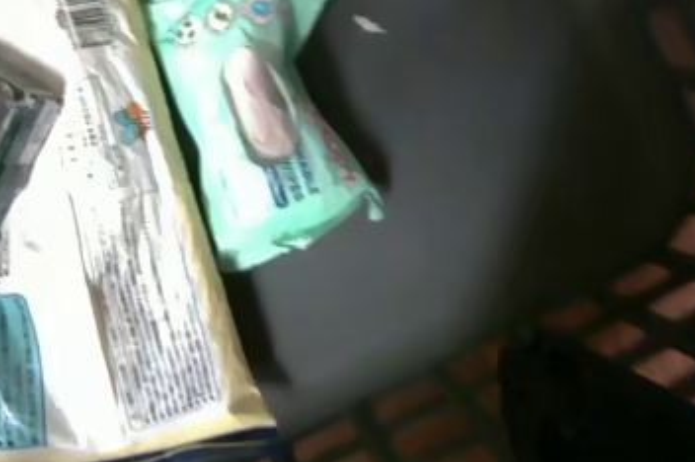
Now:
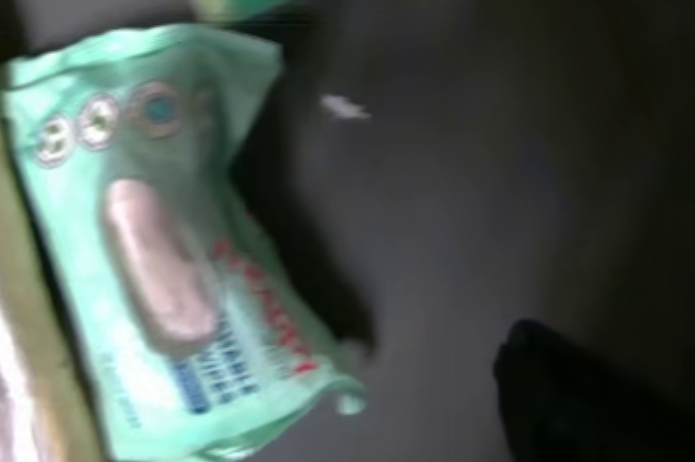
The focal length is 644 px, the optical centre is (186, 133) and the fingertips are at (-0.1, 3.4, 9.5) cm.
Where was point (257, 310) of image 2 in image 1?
[320, 137]
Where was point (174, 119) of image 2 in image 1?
[270, 14]
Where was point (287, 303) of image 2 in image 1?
[336, 139]
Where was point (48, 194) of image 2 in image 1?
[178, 68]
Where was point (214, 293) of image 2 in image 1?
[293, 124]
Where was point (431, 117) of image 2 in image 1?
[426, 31]
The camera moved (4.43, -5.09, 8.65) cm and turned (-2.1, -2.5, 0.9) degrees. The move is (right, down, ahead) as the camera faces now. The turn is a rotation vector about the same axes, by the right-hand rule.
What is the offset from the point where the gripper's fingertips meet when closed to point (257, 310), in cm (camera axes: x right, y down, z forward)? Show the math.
In image 1: (320, 137)
Lens distortion: small
Without the rotation = (320, 137) rotated by (2.1, 2.5, -0.9) degrees = (350, 111)
Shift in y = 111 − 310 = -199 px
Pixels from centre = 111 − 133 = -22 px
Depth = (focal length × move down − pixels from centre × move ahead) ÷ shift = (644 × (-5.09) − (-22) × 8.65) ÷ (-199) = (-3277.96 − (-190.3)) ÷ (-199) = -3087.66 ÷ (-199) = 15.5 cm
Right of the camera = (x − centre x) × depth ÷ focal length = (257 − 186) × 15.5 ÷ 644 = 1.7 cm
Down from the camera = (y − centre y) × depth ÷ focal length = (310 − 133) × 15.5 ÷ 644 = 4.3 cm
Offset = (right, down, depth) − fingertips = (1.7, 4.3, 15.5) − (-0.1, 3.4, 9.5) = (1.8, 0.9, 6.0) cm
Between the fingers? no
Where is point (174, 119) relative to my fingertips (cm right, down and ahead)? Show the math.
In image 1: (270, 14)
Lens distortion: small
Without the rotation = (270, 14) rotated by (2.1, 2.5, -0.9) degrees = (297, -13)
Shift in y = -13 − 119 = -132 px
Pixels from centre = -13 − 133 = -146 px
Depth = (focal length × move down − pixels from centre × move ahead) ÷ shift = (644 × (-5.09) − (-146) × 8.65) ÷ (-132) = (-3277.96 − (-1262.9)) ÷ (-132) = -2015.06 ÷ (-132) = 15.3 cm
Right of the camera = (x − centre x) × depth ÷ focal length = (174 − 186) × 15.3 ÷ 644 = -0.3 cm
Down from the camera = (y − centre y) × depth ÷ focal length = (119 − 133) × 15.3 ÷ 644 = -0.3 cm
Offset = (right, down, depth) − fingertips = (-0.3, -0.3, 15.3) − (-0.1, 3.4, 9.5) = (-0.2, -3.7, 5.8) cm
Between the fingers? no
